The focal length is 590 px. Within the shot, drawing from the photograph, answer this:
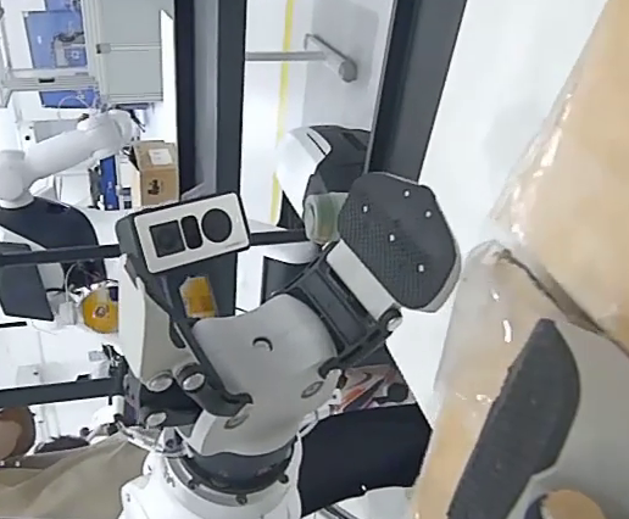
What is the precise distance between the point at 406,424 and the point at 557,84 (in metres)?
0.72

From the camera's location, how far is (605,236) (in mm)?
107

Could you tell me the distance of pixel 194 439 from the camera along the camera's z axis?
239 millimetres

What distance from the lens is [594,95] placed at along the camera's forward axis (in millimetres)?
113

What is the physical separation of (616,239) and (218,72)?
0.49 m

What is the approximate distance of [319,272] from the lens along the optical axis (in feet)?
0.84

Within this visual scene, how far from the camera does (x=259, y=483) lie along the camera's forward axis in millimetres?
285

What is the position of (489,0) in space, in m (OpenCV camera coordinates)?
(0.120, -0.173, 0.420)

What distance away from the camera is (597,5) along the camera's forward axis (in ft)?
1.07

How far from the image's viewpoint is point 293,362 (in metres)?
0.24

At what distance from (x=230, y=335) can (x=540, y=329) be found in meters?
0.16

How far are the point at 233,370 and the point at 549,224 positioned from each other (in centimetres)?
14.5

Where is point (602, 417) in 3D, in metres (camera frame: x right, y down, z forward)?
(0.038, 0.021, 0.079)

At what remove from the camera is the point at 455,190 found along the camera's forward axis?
47.8 cm

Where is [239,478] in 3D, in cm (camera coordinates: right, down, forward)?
(-3.5, 10.8, 27.8)

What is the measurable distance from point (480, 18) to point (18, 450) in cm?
89.8

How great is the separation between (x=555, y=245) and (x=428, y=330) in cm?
39.2

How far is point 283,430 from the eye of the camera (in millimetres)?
256
